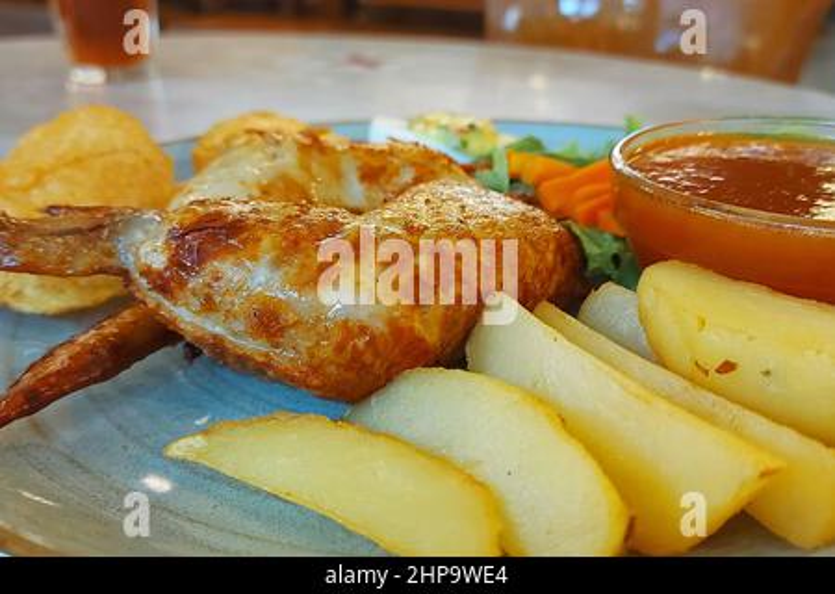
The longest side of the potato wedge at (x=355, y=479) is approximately 6.9 centimetres.
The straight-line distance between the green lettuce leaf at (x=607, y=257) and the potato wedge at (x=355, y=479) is 12.1 centimetres.
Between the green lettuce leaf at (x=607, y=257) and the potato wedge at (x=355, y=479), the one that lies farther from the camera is the green lettuce leaf.
